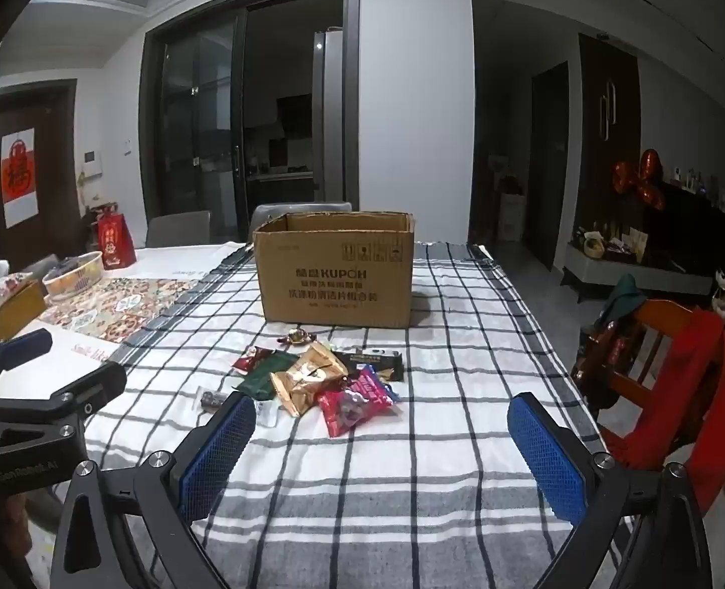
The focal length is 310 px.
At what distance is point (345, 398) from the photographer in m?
0.301

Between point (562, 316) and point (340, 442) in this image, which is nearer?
point (340, 442)

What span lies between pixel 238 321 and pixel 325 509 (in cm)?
36.3

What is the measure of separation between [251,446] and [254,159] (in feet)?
13.638

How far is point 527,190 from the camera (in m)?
3.155

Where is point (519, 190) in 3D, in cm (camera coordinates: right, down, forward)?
(187.2, -127.1, 324.6)

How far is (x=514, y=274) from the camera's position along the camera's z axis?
2481 mm

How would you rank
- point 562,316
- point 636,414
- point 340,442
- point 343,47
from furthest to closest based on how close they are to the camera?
1. point 562,316
2. point 343,47
3. point 636,414
4. point 340,442

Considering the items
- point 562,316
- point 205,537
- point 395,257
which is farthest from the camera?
point 562,316

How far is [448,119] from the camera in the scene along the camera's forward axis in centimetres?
133.5

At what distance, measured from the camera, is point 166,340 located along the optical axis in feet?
1.452

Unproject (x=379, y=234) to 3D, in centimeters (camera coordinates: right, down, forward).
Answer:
(2.2, -7.8, 40.2)

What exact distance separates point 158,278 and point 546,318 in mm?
2103

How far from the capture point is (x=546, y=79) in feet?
7.273

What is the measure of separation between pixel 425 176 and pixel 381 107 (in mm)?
431

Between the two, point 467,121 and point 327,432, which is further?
point 467,121

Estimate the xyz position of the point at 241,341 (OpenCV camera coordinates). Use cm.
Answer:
(-18.5, 7.1, 44.5)

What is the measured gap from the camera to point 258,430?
29.1 centimetres

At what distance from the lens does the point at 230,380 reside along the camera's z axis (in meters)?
0.360

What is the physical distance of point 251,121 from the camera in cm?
337.8

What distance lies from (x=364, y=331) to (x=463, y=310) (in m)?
0.180

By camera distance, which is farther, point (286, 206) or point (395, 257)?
point (286, 206)

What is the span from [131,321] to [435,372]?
587 millimetres
